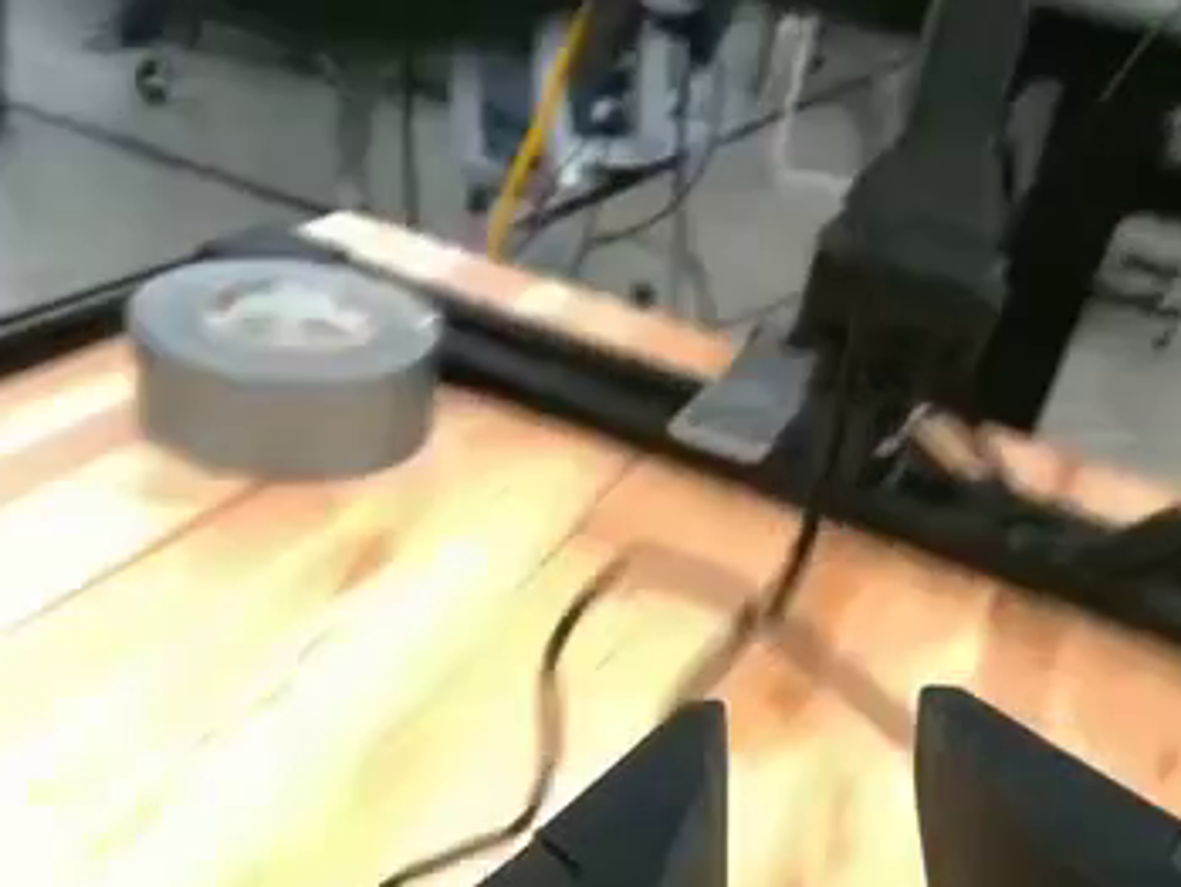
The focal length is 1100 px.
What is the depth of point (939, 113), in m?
0.47
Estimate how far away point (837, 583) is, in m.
0.51
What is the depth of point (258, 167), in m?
2.79
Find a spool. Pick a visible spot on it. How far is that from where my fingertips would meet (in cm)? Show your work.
Where the fingertips would meet: pixel (813, 750), depth ≈ 11.0 cm
Spool: pixel (285, 347), depth ≈ 48.2 cm
Forward = object depth - fingertip depth = 48.2 - 11.0 = 37.2 cm
Right of the fingertips ≈ -19.8 cm
Down from the fingertips ≈ -11.2 cm
Straight-line distance = √(forward² + right² + down²) = √(37.2² + (-19.8)² + (-11.2)²) = 43.6 cm
